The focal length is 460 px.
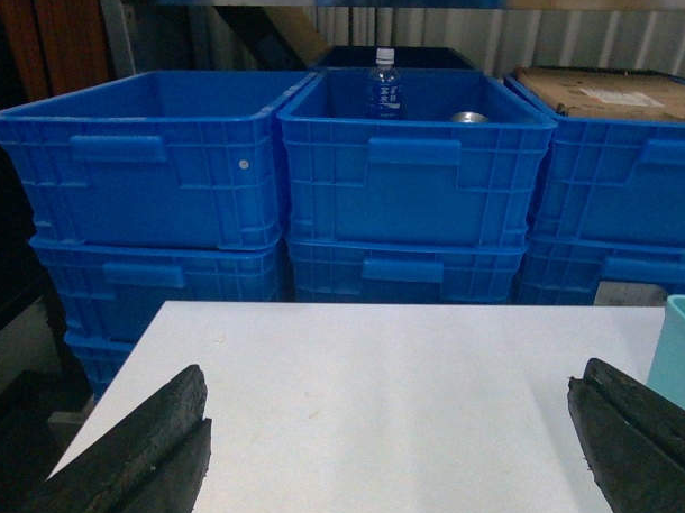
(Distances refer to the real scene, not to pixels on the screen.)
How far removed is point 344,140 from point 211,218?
0.596 feet

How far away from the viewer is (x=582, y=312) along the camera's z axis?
546 mm

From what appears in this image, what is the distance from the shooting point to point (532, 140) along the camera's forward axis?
0.51 metres

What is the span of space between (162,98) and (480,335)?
726 mm

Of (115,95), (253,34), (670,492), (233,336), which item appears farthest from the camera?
(253,34)

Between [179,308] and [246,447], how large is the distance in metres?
0.23

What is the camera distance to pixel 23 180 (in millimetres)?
554

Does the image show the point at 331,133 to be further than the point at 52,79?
No

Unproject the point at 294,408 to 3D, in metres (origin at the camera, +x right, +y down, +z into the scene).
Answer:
(-0.044, 0.142, 0.421)

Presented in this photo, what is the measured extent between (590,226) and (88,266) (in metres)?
0.66

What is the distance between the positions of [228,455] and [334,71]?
2.347 feet

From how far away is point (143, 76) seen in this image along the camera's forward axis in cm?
80.7

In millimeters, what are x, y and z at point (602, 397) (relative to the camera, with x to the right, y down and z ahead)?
(52, 29, 89)

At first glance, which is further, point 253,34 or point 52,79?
point 253,34

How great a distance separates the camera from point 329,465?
0.36 m

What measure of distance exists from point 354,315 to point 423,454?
20.2cm

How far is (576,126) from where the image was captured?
53.2 cm

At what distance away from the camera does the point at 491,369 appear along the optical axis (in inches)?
18.23

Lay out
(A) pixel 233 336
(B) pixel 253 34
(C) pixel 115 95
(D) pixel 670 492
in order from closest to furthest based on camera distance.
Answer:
(D) pixel 670 492 → (A) pixel 233 336 → (C) pixel 115 95 → (B) pixel 253 34

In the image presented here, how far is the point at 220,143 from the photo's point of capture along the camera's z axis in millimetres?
500

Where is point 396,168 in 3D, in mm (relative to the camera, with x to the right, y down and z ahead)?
(64, -102, 535)

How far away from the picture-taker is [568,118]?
0.53m

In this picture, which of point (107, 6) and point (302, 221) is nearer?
point (302, 221)
